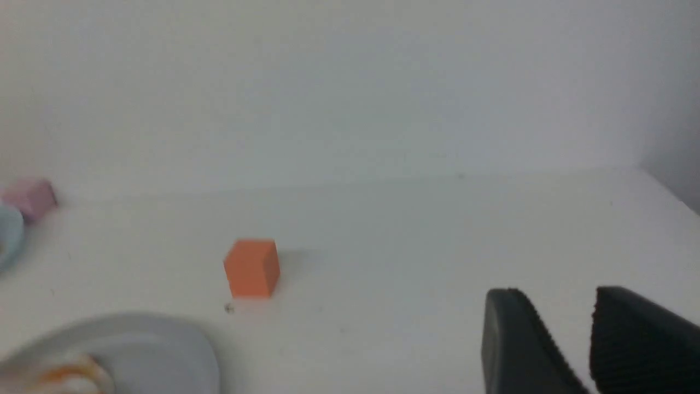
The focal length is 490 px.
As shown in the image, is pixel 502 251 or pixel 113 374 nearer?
pixel 113 374

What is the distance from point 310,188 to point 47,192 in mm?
321

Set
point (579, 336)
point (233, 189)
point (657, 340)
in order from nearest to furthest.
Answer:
point (657, 340), point (579, 336), point (233, 189)

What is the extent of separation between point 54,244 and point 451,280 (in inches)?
18.38

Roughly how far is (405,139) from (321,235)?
0.492ft

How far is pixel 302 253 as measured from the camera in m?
0.512

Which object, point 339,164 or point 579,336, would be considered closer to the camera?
point 579,336

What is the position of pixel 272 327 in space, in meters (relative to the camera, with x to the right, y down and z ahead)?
(-0.074, 0.102, 0.418)

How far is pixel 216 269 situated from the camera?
504 millimetres

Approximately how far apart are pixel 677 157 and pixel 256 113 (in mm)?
494

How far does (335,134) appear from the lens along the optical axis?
574mm

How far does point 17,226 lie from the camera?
1.926 feet

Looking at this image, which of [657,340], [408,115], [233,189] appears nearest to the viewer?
[657,340]

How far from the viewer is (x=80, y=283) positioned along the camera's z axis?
0.512 m

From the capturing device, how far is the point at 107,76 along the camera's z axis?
53.8 cm

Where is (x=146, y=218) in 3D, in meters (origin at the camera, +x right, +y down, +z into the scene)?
(-0.267, 0.015, 0.621)

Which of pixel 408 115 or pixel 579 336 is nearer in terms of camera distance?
pixel 579 336

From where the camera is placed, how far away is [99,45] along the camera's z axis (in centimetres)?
52.3

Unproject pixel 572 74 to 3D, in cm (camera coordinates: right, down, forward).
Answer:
(23.2, -14.4, 54.5)

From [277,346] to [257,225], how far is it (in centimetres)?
20.3

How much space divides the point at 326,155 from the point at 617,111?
0.334 m

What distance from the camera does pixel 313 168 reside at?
23.34 inches

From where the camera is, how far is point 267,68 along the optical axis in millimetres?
537
